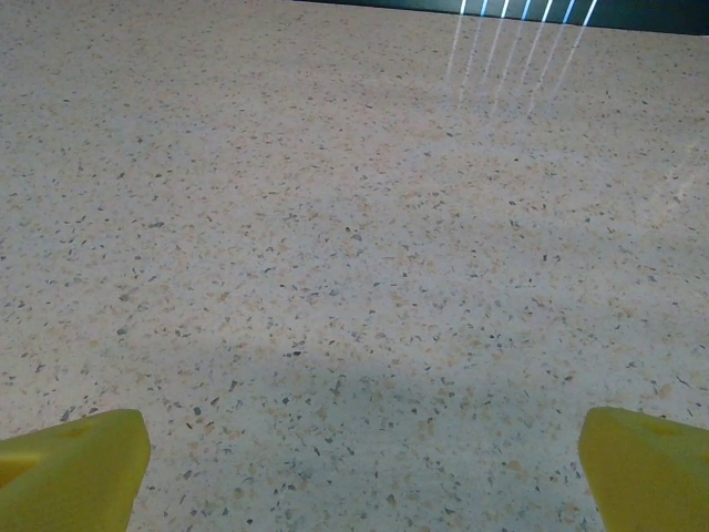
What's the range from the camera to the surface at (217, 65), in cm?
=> 32.0 cm.
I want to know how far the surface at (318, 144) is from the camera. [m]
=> 0.266 m.
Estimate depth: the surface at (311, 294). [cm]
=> 19.8 cm.
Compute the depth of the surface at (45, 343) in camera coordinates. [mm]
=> 177 mm.
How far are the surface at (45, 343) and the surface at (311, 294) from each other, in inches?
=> 4.4 in.
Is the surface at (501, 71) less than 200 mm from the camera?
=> No.
